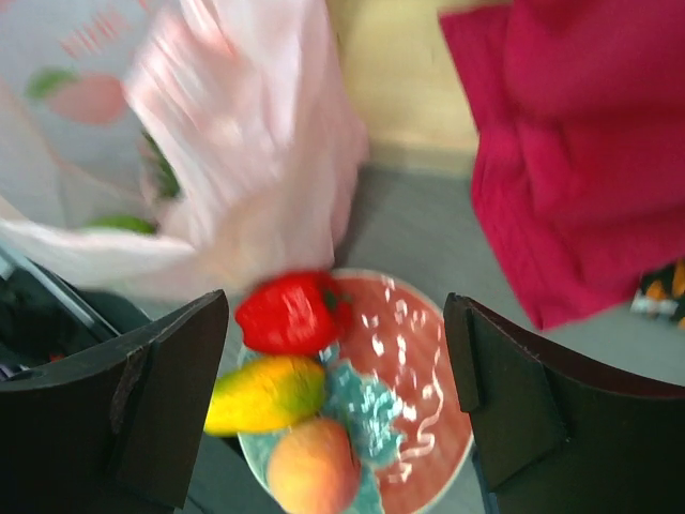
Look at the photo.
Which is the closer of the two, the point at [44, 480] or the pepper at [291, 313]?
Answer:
the point at [44, 480]
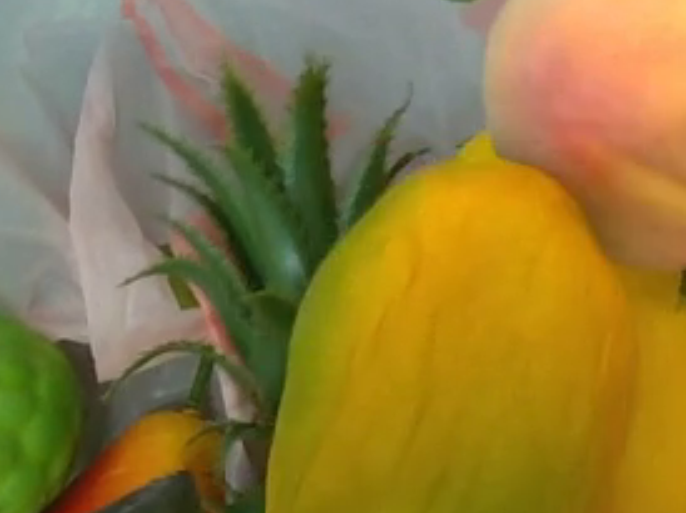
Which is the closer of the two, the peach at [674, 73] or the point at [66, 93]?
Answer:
the peach at [674, 73]
